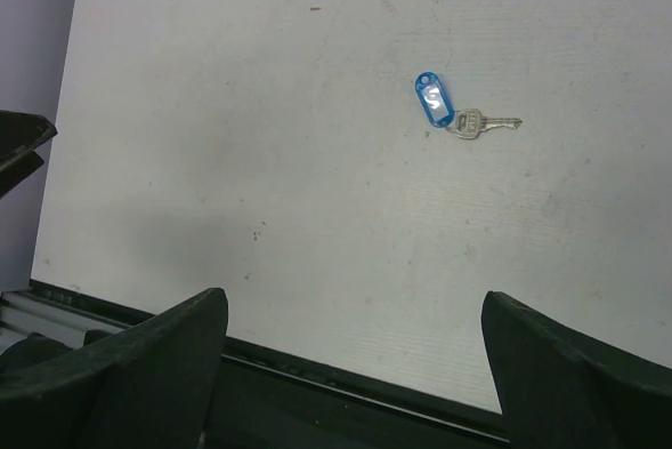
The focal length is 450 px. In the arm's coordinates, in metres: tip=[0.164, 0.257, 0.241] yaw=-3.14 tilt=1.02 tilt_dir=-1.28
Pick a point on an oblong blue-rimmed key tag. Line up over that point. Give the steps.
Oblong blue-rimmed key tag: pixel (435, 99)
Spot straight below the gripper: (481, 291)
Offset right in the picture ≈ -0.036 m
Offset up in the picture ≈ 0.165 m
Picture right, in the arm's axes = (cos(yaw), sin(yaw)) = (cos(-3.14), sin(-3.14)) = (-1.000, -0.002)
Picture up, in the arm's axes = (-sin(yaw), cos(yaw)) = (0.002, -1.000)
Move = offset right × picture right + offset up × picture up = -0.036 × (-1.000, -0.002) + 0.165 × (0.002, -1.000) = (0.036, -0.165) m
Target = tip + move = (0.164, 0.257) + (0.036, -0.165) = (0.200, 0.092) m
Distance to move = √(0.036² + (-0.165)²) = 0.169 m
Lined up before the move (within 0.02 m)? 0.169 ≥ 0.02, so no
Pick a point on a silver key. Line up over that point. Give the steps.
Silver key: pixel (468, 125)
Spot straight below the gripper: (481, 291)
Offset right in the picture ≈ -0.009 m
Offset up in the picture ≈ 0.140 m
Picture right, in the arm's axes = (cos(yaw), sin(yaw)) = (cos(-3.14), sin(-3.14)) = (-1.000, -0.002)
Picture up, in the arm's axes = (-sin(yaw), cos(yaw)) = (0.002, -1.000)
Move = offset right × picture right + offset up × picture up = -0.009 × (-1.000, -0.002) + 0.140 × (0.002, -1.000) = (0.009, -0.140) m
Target = tip + move = (0.164, 0.257) + (0.009, -0.140) = (0.173, 0.117) m
Distance to move = √(0.009² + (-0.140)²) = 0.140 m
Lined up before the move (within 0.02 m)? 0.140 ≥ 0.02, so no
